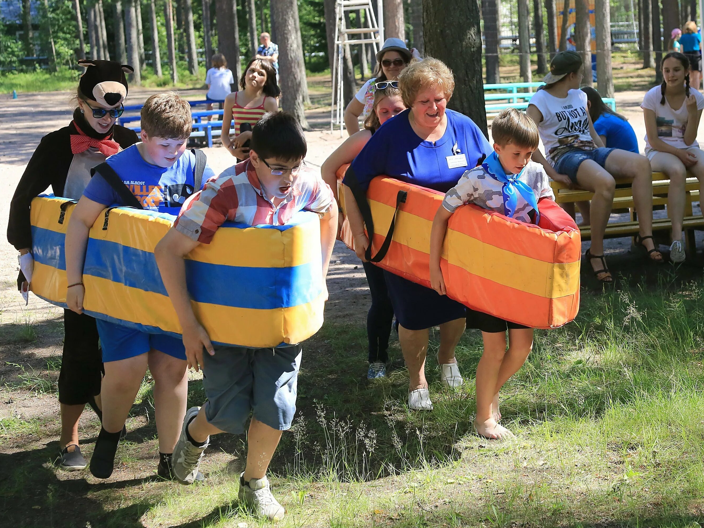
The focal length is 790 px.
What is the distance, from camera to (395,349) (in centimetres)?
549

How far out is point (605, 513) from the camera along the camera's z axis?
322cm

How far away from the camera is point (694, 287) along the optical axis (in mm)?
5871

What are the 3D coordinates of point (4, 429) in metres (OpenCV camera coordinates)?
(-1.96, 0.93, 4.43)

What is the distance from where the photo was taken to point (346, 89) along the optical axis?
785 inches

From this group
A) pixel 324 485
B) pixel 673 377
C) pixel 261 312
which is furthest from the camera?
pixel 673 377

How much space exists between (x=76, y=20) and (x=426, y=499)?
172 ft

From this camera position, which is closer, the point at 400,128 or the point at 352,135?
the point at 400,128

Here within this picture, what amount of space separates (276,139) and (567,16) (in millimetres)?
22931

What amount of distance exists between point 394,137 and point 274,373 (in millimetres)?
1580

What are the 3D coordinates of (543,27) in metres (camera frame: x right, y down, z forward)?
(9.25, -11.40, 37.90)

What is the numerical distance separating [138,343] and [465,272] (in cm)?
152

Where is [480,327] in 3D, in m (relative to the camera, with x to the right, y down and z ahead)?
(0.63, 0.31, 3.84)

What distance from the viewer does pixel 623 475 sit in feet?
11.6

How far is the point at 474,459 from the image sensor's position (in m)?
3.81

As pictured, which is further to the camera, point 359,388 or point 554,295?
point 359,388

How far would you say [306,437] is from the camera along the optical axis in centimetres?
423

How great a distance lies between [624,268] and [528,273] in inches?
150

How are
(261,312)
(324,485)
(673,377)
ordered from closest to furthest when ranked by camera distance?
1. (261,312)
2. (324,485)
3. (673,377)

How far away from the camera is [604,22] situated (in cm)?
1835

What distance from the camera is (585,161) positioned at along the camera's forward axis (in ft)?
21.1

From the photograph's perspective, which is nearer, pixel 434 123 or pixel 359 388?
pixel 434 123

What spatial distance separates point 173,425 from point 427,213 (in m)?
1.60
